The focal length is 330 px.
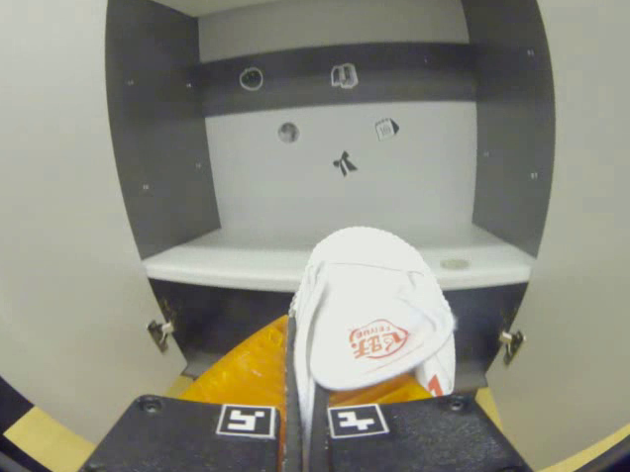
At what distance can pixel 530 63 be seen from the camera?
24.6 cm

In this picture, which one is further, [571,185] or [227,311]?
[227,311]

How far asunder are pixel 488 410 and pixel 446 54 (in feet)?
2.301

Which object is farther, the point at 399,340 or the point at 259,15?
the point at 259,15

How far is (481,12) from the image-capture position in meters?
0.309

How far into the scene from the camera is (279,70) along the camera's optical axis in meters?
0.478

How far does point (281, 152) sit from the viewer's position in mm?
551

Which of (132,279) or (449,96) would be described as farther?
(449,96)

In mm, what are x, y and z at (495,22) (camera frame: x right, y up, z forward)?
(256, 316, 283)

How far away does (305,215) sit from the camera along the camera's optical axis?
603 millimetres

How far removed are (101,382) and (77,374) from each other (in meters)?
0.039

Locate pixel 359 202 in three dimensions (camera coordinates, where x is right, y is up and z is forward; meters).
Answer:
(0.082, 0.069, 0.576)

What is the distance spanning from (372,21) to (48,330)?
0.661 metres

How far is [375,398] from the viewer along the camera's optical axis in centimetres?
9.4

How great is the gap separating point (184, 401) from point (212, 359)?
436mm

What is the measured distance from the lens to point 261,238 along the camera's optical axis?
53.6cm

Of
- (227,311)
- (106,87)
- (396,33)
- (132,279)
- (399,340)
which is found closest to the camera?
(399,340)

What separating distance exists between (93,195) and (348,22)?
49.2 cm

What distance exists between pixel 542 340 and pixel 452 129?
1.345 feet

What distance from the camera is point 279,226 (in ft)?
2.030

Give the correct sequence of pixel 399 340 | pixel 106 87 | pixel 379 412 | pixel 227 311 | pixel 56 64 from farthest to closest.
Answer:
pixel 227 311, pixel 106 87, pixel 56 64, pixel 399 340, pixel 379 412

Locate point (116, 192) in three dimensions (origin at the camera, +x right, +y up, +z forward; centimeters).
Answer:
(-22.8, 5.0, 31.0)

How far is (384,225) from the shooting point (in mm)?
591
